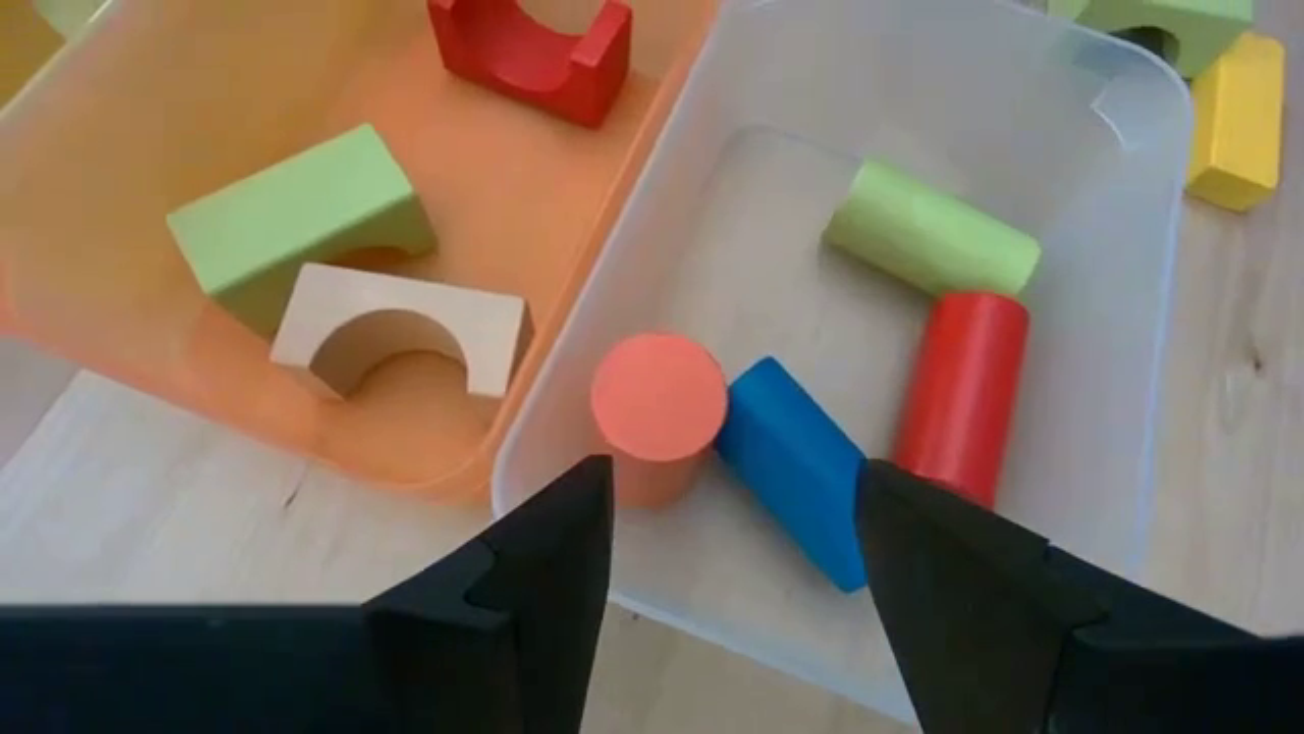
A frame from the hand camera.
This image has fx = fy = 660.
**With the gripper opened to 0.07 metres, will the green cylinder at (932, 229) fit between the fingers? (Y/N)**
Y.

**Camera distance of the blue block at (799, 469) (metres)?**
0.170

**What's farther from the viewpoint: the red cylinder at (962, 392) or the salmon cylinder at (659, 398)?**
red cylinder

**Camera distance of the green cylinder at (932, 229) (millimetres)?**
206

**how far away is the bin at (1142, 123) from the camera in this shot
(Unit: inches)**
7.1

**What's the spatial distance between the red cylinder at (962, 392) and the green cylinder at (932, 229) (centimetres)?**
5.5

